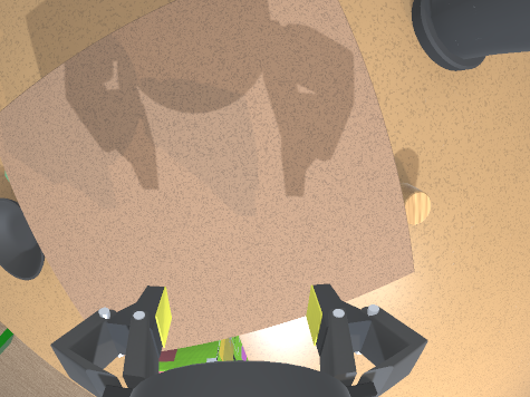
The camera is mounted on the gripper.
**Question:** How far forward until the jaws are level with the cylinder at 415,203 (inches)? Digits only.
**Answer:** 3.9

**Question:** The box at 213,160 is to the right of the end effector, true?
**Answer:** No.

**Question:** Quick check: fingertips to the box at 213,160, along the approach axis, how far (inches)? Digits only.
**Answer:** 2.0

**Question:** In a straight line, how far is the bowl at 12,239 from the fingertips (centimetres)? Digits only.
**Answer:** 31.0

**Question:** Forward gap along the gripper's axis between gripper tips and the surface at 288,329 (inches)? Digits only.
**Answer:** 4.8

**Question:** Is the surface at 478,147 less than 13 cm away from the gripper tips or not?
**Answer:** No.

